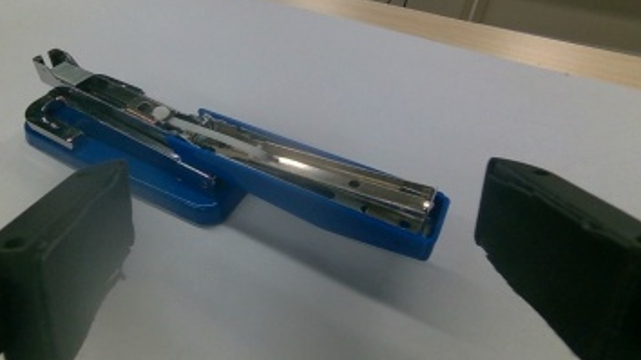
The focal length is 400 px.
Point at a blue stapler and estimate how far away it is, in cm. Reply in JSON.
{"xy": [201, 158], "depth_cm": 16.7}
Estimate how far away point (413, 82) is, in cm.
25.5
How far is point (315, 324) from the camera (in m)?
0.141
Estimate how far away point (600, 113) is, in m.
0.229
